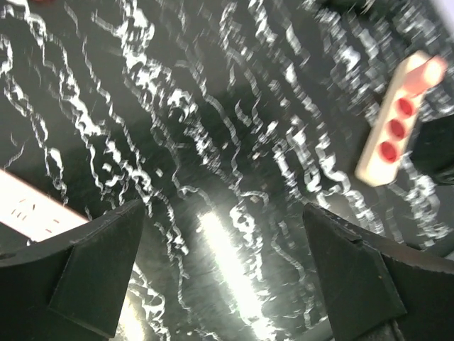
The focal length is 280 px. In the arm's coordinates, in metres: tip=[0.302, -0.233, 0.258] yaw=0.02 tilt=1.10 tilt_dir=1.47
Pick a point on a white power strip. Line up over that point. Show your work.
White power strip: at (29, 211)
Going straight down, the gripper lands at: (186, 224)
Offset right in the image ≈ -0.179 m
Offset up in the image ≈ 0.010 m
Image right, in the arm's axes = (cos(yaw), sin(yaw)) = (cos(0.02), sin(0.02)) = (1.000, 0.020)
Image up, in the arm's axes = (-sin(yaw), cos(yaw)) = (-0.020, 1.000)
Move = offset right × image right + offset up × image up = -0.179 × (1.000, 0.020) + 0.010 × (-0.020, 1.000) = (-0.179, 0.006) m
New position = tip + move = (0.302, -0.233) + (-0.179, 0.006) = (0.123, -0.227) m
Length of the move = √((-0.179)² + 0.006²) = 0.179 m
Already lined up (within 0.02 m)? 0.179 ≥ 0.02, so no
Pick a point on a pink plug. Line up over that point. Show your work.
Pink plug: at (428, 74)
Going straight down, the gripper lands at: (186, 224)
Offset right in the image ≈ 0.354 m
Offset up in the image ≈ 0.229 m
Image right, in the arm's axes = (cos(yaw), sin(yaw)) = (cos(0.02), sin(0.02)) = (1.000, 0.020)
Image up, in the arm's axes = (-sin(yaw), cos(yaw)) = (-0.020, 1.000)
Move = offset right × image right + offset up × image up = 0.354 × (1.000, 0.020) + 0.229 × (-0.020, 1.000) = (0.349, 0.236) m
New position = tip + move = (0.302, -0.233) + (0.349, 0.236) = (0.651, 0.003) m
Length of the move = √(0.349² + 0.236²) = 0.421 m
Already lined up (within 0.02 m)? 0.421 ≥ 0.02, so no
